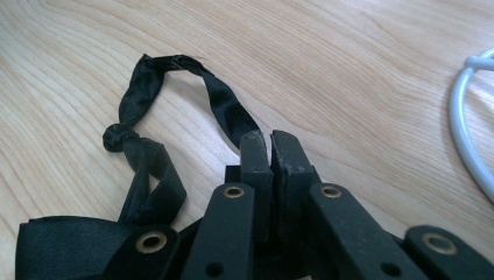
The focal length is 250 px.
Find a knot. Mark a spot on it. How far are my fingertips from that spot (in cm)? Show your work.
Where the fingertips would meet: pixel (266, 154), depth ≈ 11.2 cm
Knot: pixel (119, 132), depth ≈ 12.2 cm
Ahead = object depth - fingertip depth = 12.2 - 11.2 = 1.0 cm
Right of the fingertips ≈ -7.0 cm
Down from the fingertips ≈ -1.0 cm
Total distance = sqrt(ahead^2 + right^2 + down^2) = sqrt(1.0^2 + (-7.0)^2 + (-1.0)^2) = 7.1 cm
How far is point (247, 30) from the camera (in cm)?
16.1
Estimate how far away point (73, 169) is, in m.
0.12
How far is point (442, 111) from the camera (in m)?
0.12
